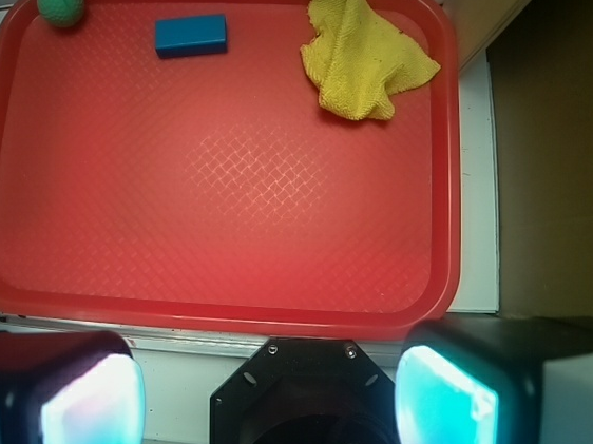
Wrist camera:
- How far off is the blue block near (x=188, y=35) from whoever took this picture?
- I'd say 29.0 cm.
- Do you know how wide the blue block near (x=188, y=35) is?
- I'd estimate 3.3 cm.
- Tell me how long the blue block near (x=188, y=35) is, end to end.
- Roughly 6.1 cm.
